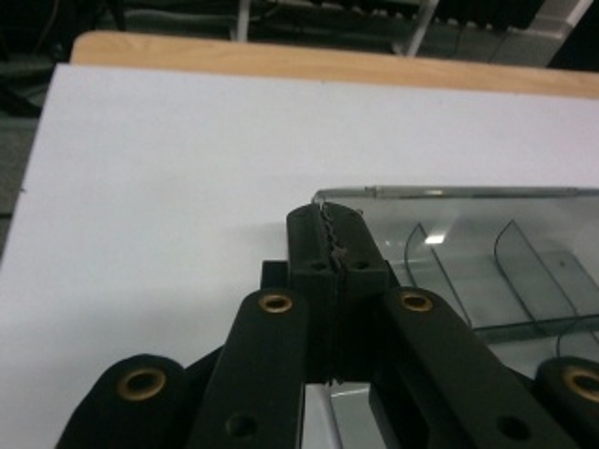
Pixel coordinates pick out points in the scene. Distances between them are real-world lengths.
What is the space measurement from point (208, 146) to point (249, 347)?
0.689ft

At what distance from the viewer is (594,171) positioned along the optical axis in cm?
33.5

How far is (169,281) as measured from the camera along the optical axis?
0.612 ft

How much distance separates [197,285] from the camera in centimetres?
18.8

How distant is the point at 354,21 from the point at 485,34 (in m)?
0.787

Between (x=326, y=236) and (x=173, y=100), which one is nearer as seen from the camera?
(x=326, y=236)

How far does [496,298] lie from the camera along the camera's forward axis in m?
0.224

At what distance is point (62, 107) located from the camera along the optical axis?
0.251 metres

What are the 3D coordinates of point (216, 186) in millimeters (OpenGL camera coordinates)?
(-48, 22, -234)

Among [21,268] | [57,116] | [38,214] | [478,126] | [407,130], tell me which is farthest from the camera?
[478,126]

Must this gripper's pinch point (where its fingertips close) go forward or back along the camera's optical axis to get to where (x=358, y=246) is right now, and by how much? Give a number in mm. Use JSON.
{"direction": "back", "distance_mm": 26}

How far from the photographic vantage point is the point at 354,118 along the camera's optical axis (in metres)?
0.312

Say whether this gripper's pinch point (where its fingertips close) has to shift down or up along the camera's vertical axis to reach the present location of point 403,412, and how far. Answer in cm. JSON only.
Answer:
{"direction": "down", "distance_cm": 2.3}

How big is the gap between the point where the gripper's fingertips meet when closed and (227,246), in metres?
0.103

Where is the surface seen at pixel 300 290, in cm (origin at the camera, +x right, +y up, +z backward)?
(0.0, -1.3, -7.9)

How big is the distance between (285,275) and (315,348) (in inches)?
0.64

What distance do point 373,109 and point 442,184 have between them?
88 millimetres

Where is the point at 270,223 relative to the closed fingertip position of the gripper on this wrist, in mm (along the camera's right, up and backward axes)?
(-21, 8, -110)

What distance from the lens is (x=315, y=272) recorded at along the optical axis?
0.257 feet

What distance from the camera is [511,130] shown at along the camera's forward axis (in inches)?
13.85

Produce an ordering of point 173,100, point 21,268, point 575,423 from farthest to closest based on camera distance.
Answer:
point 173,100
point 21,268
point 575,423

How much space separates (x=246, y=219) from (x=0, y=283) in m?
0.116

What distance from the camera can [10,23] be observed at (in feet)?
3.762

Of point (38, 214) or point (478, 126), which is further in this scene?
point (478, 126)

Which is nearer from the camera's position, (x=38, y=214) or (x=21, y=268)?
(x=21, y=268)

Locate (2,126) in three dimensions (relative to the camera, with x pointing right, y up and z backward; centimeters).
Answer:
(-85.3, 28.3, -112.5)

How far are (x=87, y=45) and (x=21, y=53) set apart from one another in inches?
47.68
